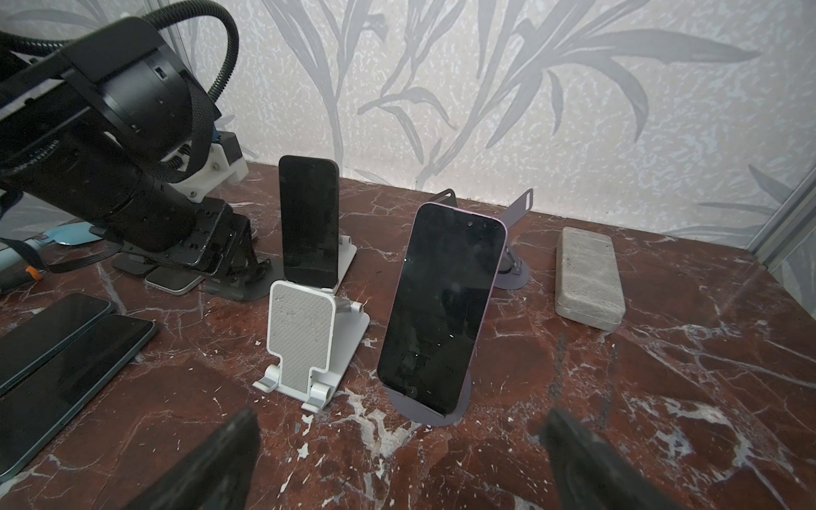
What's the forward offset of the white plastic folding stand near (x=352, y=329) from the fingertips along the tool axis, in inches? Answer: 7.6 inches
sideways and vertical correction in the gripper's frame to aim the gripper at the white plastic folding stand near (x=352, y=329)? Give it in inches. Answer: 2.1 inches to the left; 4.9 inches down
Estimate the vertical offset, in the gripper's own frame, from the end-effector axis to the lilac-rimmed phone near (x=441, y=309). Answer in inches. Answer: 1.7 inches down
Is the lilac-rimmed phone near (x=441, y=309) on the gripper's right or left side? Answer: right
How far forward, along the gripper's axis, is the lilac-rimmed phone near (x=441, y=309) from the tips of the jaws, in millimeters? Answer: 118 millimeters
